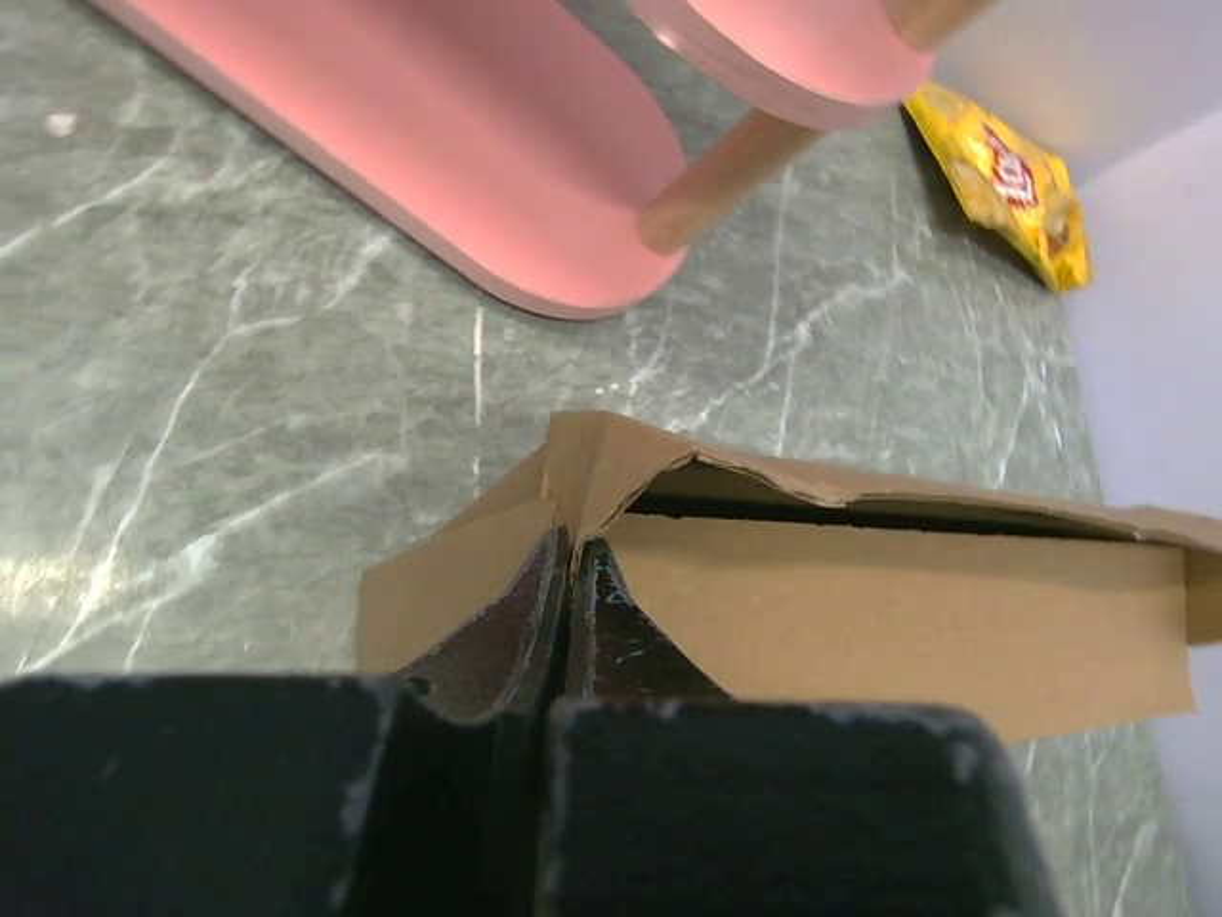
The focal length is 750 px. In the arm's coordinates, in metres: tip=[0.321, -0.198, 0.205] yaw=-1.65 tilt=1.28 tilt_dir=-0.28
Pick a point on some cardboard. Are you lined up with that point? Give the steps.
Cardboard: at (808, 581)
Going straight down, the gripper lands at: (337, 636)
Offset right in the picture ≈ 0.061 m
Offset up in the picture ≈ 0.000 m
Picture right, in the arm's axes = (cos(yaw), sin(yaw)) = (cos(-1.65), sin(-1.65)) = (-0.079, -0.997)
Picture up, in the arm's axes = (-sin(yaw), cos(yaw)) = (0.997, -0.079)
Move = offset right × picture right + offset up × picture up = 0.061 × (-0.079, -0.997) + 0.000 × (0.997, -0.079) = (-0.005, -0.061) m
Goal = tip + move = (0.321, -0.198) + (-0.005, -0.061) = (0.316, -0.259) m
Length of the move = √((-0.005)² + (-0.061)²) = 0.061 m
Lined up (within 0.02 m)? 0.061 ≥ 0.02, so no
